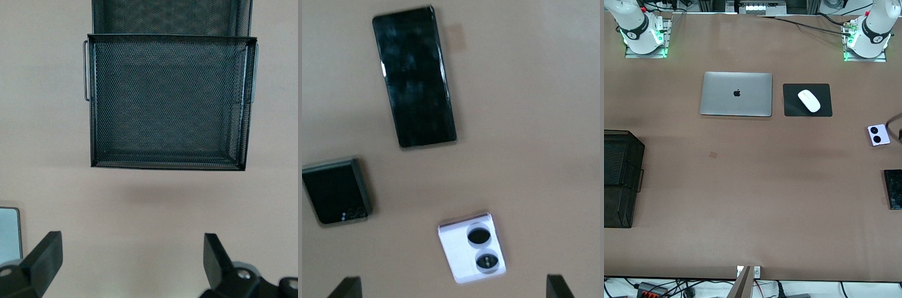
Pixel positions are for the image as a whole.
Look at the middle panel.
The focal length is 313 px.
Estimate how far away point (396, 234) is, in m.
0.44
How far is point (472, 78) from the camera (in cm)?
37.8
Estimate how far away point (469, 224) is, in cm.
42.2
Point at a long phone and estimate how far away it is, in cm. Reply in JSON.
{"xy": [414, 77], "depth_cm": 37.2}
